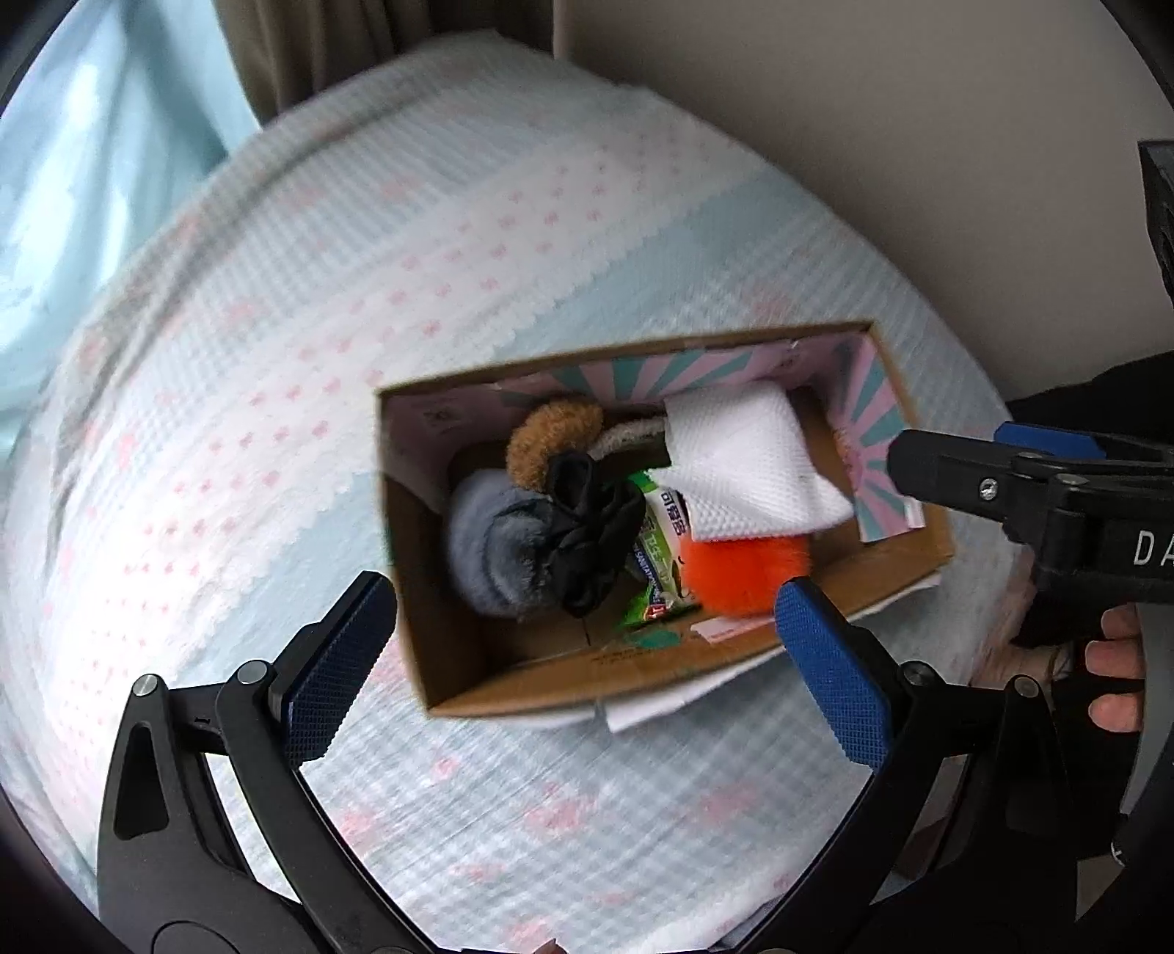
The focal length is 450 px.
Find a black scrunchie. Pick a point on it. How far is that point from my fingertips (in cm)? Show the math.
Where the fingertips would meet: at (586, 570), depth ~ 13.1 cm
Black scrunchie: at (596, 518), depth ~ 23.9 cm
Forward = object depth - fingertip depth = 23.9 - 13.1 = 10.8 cm
Right of the fingertips ~ 0.5 cm
Down from the fingertips ~ 0.0 cm
Straight-line distance = sqrt(forward**2 + right**2 + down**2) = sqrt(10.8**2 + 0.5**2 + 0.0**2) = 10.8 cm
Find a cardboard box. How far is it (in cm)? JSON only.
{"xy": [442, 428], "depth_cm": 27.4}
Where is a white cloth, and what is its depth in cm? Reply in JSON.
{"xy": [743, 475], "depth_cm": 24.3}
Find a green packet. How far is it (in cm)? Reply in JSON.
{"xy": [666, 521], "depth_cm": 26.1}
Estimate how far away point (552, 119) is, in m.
0.43
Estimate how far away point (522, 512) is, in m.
0.24
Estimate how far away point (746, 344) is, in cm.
25.0
